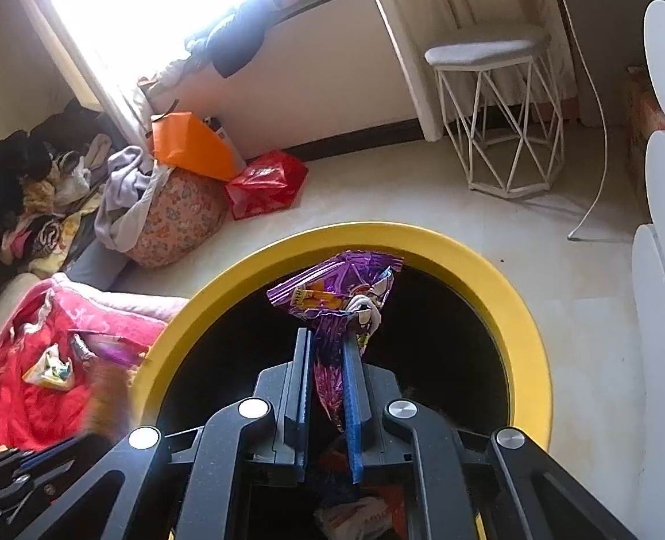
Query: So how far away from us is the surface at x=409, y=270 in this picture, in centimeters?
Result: 22.8 cm
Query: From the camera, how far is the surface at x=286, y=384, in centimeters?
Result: 9.1 cm
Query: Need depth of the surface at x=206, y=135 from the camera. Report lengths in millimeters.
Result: 1368 mm
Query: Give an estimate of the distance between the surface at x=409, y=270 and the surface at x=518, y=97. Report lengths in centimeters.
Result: 100.3 cm
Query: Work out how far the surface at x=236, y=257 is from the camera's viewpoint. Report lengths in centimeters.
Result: 129.6 cm
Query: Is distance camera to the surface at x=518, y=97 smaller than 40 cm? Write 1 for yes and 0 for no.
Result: 0
